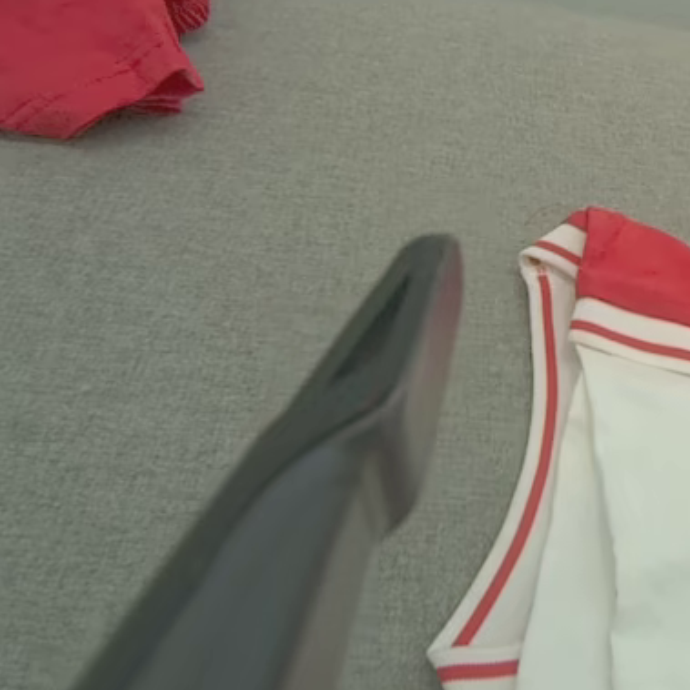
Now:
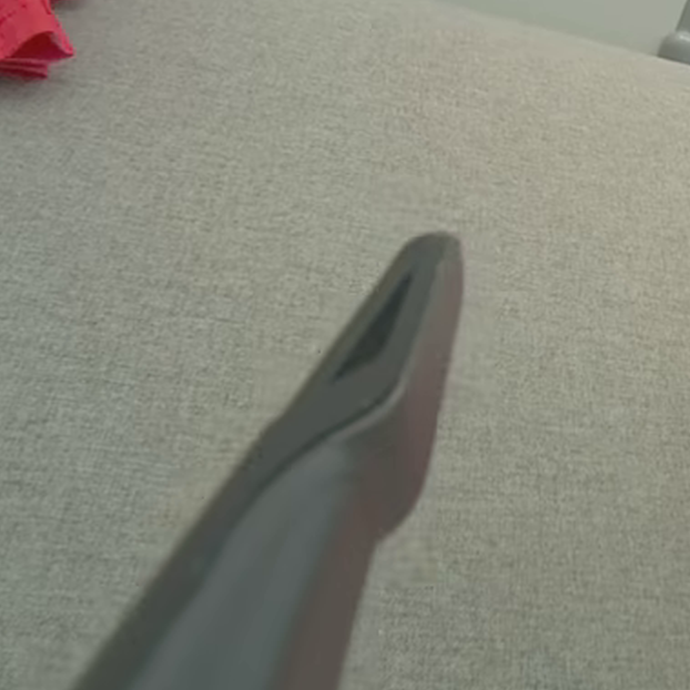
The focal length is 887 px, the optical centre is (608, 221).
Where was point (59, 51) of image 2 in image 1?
[191, 87]
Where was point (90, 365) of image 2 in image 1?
[249, 394]
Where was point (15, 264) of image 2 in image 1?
[171, 299]
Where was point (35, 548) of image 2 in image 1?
hidden
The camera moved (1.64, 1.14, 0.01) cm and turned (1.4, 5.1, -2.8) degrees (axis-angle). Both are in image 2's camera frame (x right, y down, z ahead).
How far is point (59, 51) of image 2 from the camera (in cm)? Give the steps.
Match in image 1: (191, 87)
Lens distortion: too large to triangulate
Estimated depth ~ 33.4 cm
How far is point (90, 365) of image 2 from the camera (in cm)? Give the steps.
Match in image 1: (249, 394)
Lens distortion: too large to triangulate
Estimated depth ~ 25.6 cm
